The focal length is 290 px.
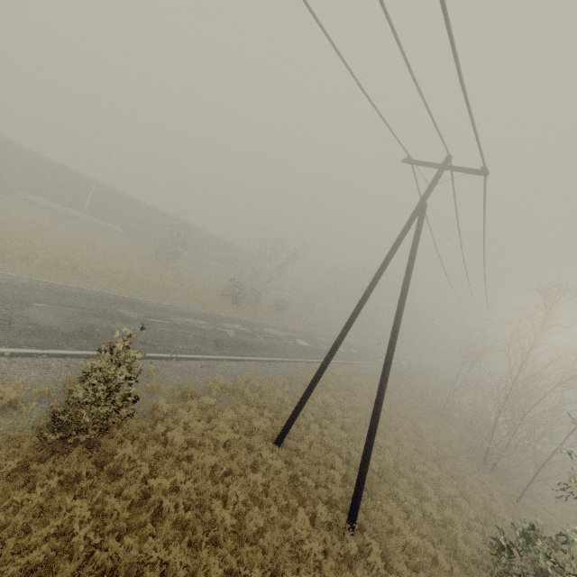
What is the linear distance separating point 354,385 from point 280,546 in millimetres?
16578

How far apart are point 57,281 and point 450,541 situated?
21932mm

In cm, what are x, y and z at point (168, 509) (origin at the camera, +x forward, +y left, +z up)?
(707, 295, -542)

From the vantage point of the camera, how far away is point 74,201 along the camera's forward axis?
101 feet

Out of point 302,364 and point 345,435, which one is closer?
point 345,435

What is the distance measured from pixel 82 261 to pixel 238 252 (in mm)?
30023

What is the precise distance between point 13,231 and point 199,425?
20136 millimetres

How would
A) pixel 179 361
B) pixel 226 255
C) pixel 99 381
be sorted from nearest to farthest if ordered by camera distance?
pixel 99 381 → pixel 179 361 → pixel 226 255

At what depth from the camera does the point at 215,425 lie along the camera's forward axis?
35.5ft

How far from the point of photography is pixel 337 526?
28.6 ft

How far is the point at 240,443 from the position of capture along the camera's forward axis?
988 cm

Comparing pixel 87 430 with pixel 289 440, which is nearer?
pixel 87 430

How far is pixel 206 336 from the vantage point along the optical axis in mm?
18094

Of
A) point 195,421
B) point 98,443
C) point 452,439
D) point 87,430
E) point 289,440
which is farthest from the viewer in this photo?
point 452,439

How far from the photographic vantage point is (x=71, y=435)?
6.85 meters

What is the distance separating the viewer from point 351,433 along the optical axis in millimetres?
14562

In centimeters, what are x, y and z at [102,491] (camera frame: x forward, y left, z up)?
(650, 419, -458)

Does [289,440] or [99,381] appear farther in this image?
[289,440]

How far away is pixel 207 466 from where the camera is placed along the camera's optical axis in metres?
8.45
